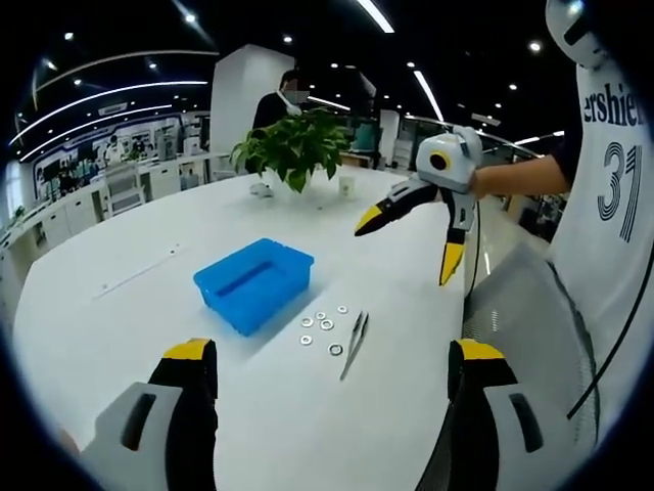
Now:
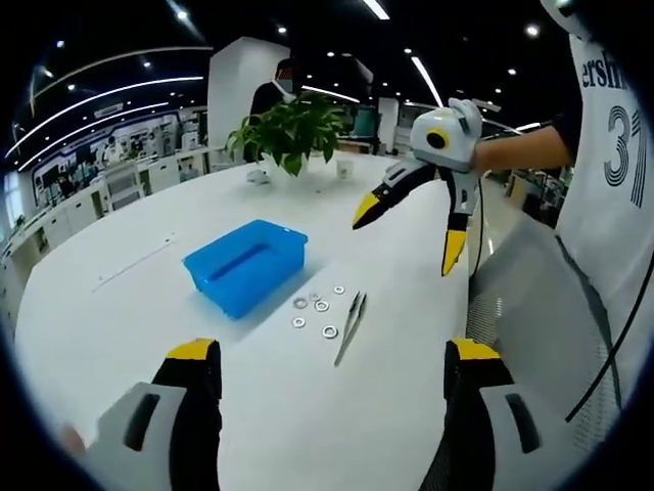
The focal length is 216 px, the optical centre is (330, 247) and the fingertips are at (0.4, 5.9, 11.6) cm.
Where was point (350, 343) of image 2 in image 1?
[354, 360]
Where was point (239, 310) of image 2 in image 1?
[248, 327]
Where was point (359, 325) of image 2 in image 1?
[362, 343]
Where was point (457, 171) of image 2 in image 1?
[456, 192]
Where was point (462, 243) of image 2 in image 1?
[459, 256]
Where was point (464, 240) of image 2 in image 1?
[461, 253]
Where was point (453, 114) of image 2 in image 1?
[455, 139]
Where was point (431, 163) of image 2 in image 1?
[434, 183]
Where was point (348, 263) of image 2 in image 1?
[351, 282]
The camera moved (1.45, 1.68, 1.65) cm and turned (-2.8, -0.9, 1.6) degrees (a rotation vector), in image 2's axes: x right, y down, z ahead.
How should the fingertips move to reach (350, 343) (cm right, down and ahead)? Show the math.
Match in image 1: (354, 360)
Lens distortion: too large to triangulate
Depth by eye ≈ 23.2 cm
Right of the camera ≈ 2.4 cm
Down from the camera ≈ 11.2 cm
Offset = (right, down, depth) − fingertips = (2.4, 11.2, 23.2) − (0.4, 5.9, 11.6) = (2.0, 5.3, 11.6) cm
Would closing now pinch that exact spot? no
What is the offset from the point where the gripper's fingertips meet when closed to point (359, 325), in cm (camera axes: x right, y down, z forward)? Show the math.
Match in image 1: (362, 343)
Lens distortion: small
Without the rotation = (362, 343) rotated by (2.8, 0.9, -1.6) degrees = (367, 330)
Disparity in x = 367 − 359 = 8 px, too small to triangulate
Depth by eye ≈ 25.5 cm
Right of the camera ≈ 3.6 cm
Down from the camera ≈ 9.8 cm
Offset = (right, down, depth) − fingertips = (3.6, 9.8, 25.5) − (0.4, 5.9, 11.6) = (3.2, 3.9, 13.9) cm
Would closing now pinch that exact spot? no
